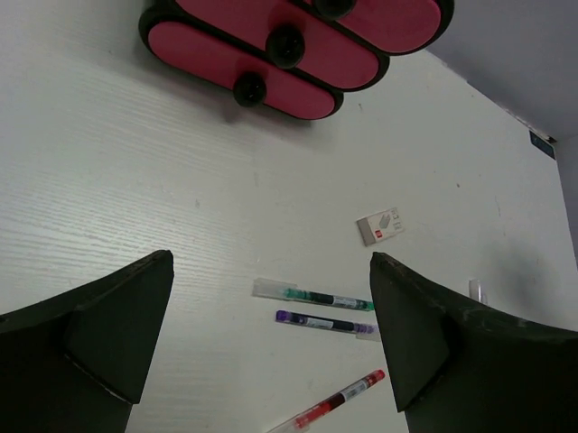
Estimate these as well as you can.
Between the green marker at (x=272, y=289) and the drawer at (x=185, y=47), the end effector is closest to the green marker.
